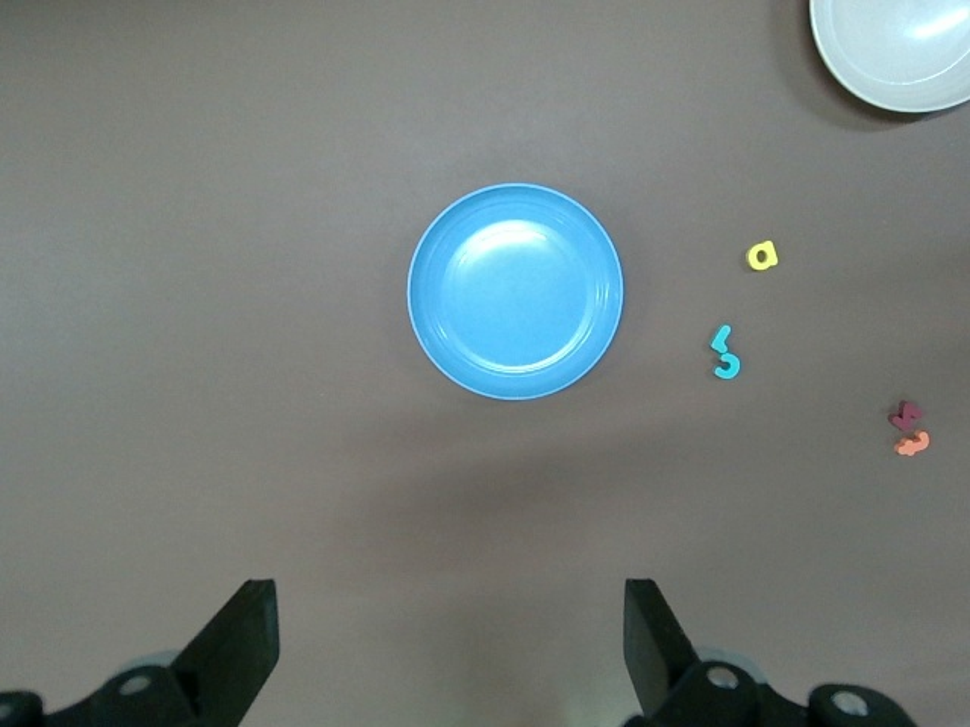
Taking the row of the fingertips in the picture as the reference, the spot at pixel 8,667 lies below it.
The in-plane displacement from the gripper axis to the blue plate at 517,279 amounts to 4 cm right and 11 cm up.
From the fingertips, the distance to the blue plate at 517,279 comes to 42 cm.
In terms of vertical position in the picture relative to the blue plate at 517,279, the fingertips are further down.
